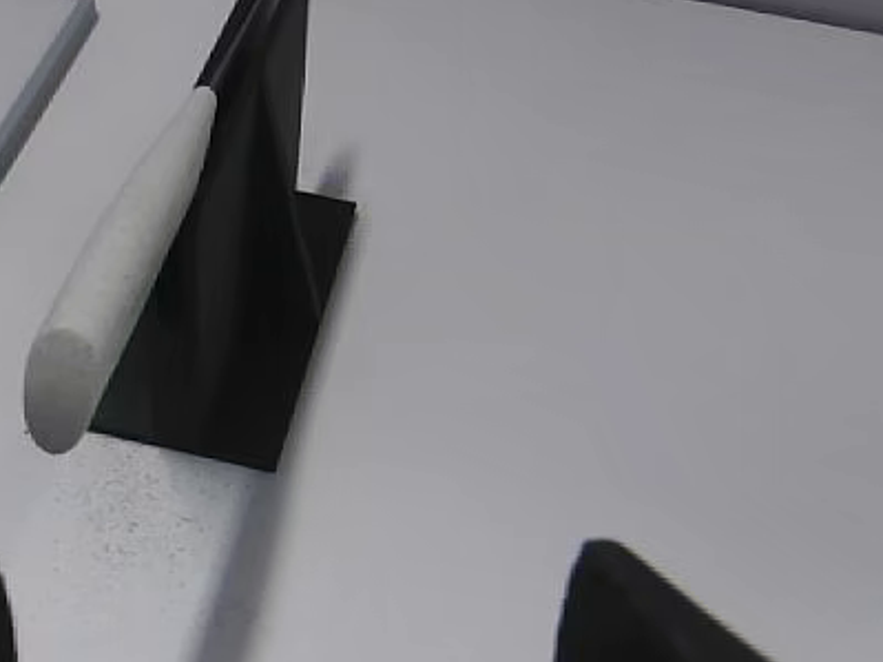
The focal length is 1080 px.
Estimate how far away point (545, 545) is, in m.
0.40
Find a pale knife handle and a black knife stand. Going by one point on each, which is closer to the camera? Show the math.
Pale knife handle: pixel (82, 339), depth: about 25.3 cm
Black knife stand: pixel (209, 377), depth: about 40.0 cm
Compare the depths: 25.3 < 40.0
Answer: pale knife handle
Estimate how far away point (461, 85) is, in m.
0.57
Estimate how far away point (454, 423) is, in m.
0.43
